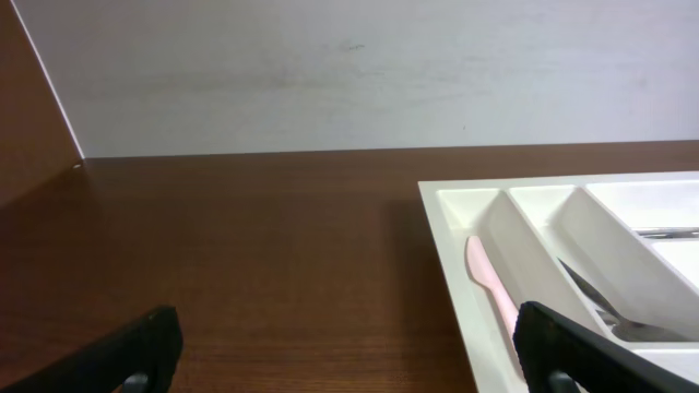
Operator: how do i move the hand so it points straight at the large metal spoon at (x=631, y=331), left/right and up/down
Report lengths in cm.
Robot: Right 22.0 centimetres / down 14.3 centimetres
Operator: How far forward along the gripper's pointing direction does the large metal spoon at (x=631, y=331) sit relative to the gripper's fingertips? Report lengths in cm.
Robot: 13.0 centimetres
